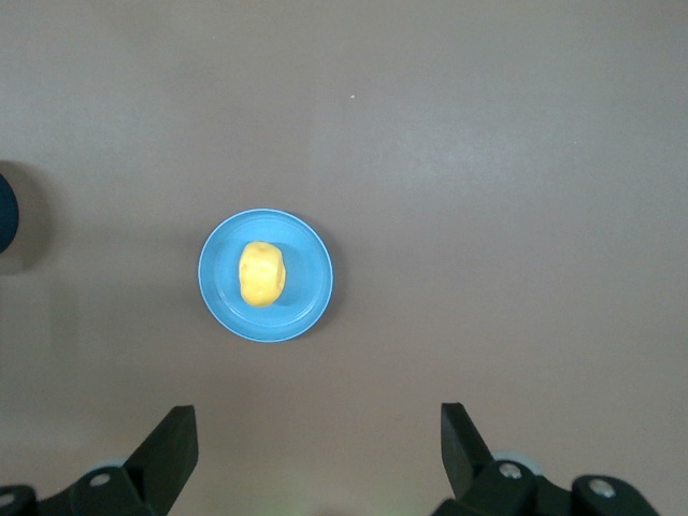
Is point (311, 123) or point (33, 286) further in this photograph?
point (33, 286)

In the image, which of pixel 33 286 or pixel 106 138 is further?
pixel 33 286

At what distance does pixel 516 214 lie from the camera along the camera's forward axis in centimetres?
58.9

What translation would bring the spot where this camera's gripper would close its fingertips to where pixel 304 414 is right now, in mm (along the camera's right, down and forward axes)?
(-56, 187, 498)

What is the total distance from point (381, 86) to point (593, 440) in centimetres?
62.2

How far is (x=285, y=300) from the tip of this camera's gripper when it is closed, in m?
0.465

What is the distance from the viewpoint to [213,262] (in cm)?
61.7

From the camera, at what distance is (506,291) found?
0.608 metres

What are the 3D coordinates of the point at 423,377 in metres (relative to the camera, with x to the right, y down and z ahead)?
(0.117, 0.182, 0.639)

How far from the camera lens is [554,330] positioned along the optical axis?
614 mm

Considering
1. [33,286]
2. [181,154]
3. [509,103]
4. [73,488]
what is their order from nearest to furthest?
[73,488]
[509,103]
[181,154]
[33,286]

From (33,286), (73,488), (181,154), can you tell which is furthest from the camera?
(33,286)

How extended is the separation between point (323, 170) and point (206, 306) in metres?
0.274

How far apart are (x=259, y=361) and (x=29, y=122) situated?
0.494m

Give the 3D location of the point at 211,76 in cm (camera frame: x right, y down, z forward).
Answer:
(-19.1, -25.8, 58.3)

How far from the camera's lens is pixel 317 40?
56.6 cm

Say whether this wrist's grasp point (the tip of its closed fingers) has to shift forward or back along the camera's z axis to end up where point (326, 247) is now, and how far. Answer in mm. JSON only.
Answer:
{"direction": "forward", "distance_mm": 447}

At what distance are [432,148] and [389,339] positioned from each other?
0.936 ft

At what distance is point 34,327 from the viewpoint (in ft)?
2.178

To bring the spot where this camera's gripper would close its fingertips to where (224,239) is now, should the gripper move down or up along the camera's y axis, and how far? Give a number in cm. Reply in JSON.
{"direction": "up", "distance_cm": 9.0}

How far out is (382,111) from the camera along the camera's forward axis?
0.576 m

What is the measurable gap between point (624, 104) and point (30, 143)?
33.38 inches

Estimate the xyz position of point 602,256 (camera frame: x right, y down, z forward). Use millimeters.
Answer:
(366, -5, 591)

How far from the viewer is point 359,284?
620 millimetres

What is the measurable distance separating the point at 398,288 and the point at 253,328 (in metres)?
0.227

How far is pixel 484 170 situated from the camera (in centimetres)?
58.1

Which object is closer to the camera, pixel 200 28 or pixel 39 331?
pixel 200 28
